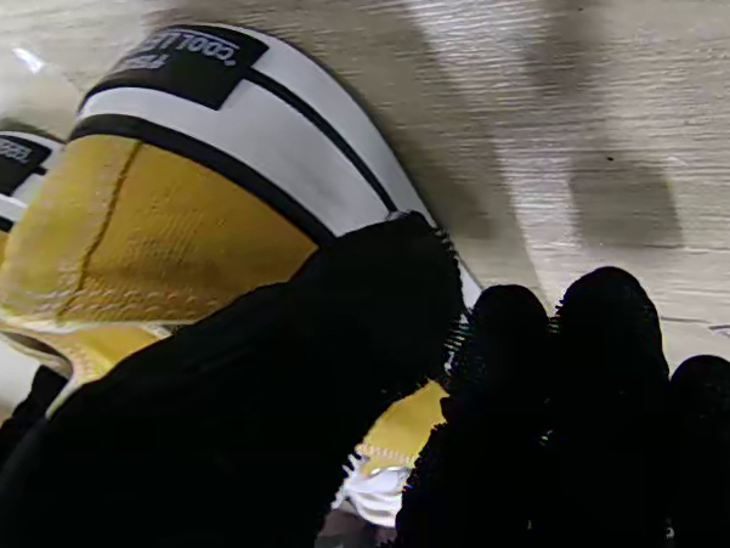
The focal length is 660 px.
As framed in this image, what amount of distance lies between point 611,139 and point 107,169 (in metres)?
0.092

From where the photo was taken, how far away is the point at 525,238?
0.526ft

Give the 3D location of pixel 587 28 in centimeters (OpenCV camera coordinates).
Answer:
(3.6, -3.9, 10.3)

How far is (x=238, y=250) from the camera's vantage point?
12.1 cm

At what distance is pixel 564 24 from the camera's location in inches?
4.11

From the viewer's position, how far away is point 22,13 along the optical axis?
6.35 inches

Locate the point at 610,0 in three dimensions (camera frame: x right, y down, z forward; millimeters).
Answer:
(37, -41, 98)

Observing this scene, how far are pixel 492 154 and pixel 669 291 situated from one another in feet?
0.185

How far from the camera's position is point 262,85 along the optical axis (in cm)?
12.5

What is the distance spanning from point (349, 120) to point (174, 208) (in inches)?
1.56

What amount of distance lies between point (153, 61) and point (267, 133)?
2.7cm

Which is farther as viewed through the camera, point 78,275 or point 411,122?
point 411,122

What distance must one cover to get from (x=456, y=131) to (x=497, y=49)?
25 mm

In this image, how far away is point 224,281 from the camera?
0.120 m

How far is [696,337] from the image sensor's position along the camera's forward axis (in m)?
0.167

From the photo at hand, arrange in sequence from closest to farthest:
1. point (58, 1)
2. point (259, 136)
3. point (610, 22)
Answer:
1. point (610, 22)
2. point (259, 136)
3. point (58, 1)

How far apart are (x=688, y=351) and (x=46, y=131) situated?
0.656ft

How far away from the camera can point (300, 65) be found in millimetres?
130

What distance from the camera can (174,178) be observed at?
0.389ft

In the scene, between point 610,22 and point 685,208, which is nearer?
point 610,22

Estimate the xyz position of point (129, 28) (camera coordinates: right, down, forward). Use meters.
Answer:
(-0.052, -0.055, 0.149)

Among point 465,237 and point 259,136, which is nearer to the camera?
point 259,136

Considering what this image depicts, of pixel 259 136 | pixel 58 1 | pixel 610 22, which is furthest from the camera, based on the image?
pixel 58 1
